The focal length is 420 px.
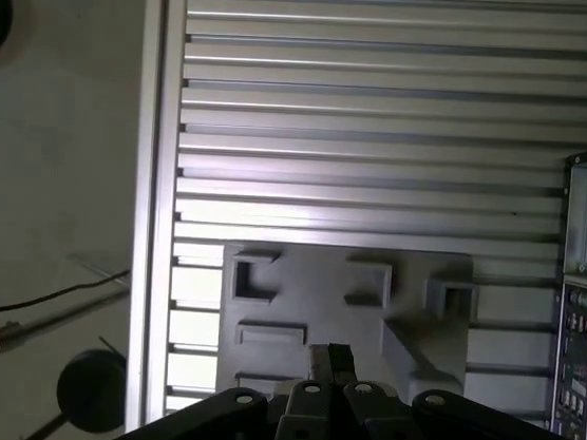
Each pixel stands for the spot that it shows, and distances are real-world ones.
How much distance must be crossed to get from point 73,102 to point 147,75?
984 mm

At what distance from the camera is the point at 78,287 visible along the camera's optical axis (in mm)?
1200

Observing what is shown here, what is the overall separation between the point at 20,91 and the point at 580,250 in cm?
139.5

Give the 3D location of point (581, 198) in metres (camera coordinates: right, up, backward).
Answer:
(0.241, 0.018, -0.346)

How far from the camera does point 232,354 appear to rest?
363mm

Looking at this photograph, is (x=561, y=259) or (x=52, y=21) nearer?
(x=561, y=259)

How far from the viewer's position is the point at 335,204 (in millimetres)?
368

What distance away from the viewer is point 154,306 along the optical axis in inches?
14.79

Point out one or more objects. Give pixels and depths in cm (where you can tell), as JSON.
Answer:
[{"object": "grey fixture plate", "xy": [305, 291], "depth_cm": 36.1}, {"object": "cable", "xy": [42, 299]}]

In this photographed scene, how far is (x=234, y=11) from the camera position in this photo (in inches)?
14.66

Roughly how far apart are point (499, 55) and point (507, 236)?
157 millimetres

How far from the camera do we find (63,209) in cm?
120.1

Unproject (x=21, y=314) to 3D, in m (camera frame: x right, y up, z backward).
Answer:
(-0.797, -0.279, -1.206)

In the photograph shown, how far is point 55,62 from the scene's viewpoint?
119.8 cm

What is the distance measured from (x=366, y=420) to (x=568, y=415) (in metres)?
0.33

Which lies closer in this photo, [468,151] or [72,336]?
[468,151]

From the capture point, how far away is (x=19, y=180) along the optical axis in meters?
1.21
